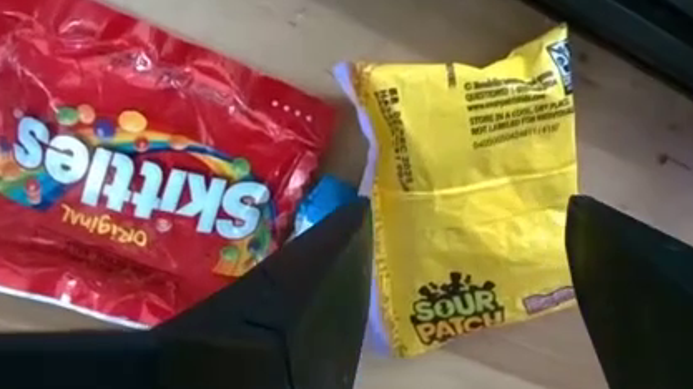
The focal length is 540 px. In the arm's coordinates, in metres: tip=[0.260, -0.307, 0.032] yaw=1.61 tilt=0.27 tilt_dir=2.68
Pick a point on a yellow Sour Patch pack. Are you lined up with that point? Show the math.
Yellow Sour Patch pack: pixel (469, 187)
Where the gripper would land: (460, 196)
Gap right in the image ≈ 0.002 m
Gap up in the image ≈ 0.003 m
Image right, in the arm's axes = (cos(yaw), sin(yaw)) = (cos(1.61), sin(1.61)) = (-0.039, 0.999)
Image up, in the arm's axes = (-sin(yaw), cos(yaw)) = (-0.999, -0.039)
Move = gap right × image right + gap up × image up = 0.002 × (-0.039, 0.999) + 0.003 × (-0.999, -0.039) = (-0.003, 0.002) m
Target = tip + move = (0.260, -0.307) + (-0.003, 0.002) = (0.257, -0.305) m
Distance to move = √((-0.003)² + 0.002²) = 0.004 m
Lined up (within 0.02 m)? 0.004 < 0.02, so yes
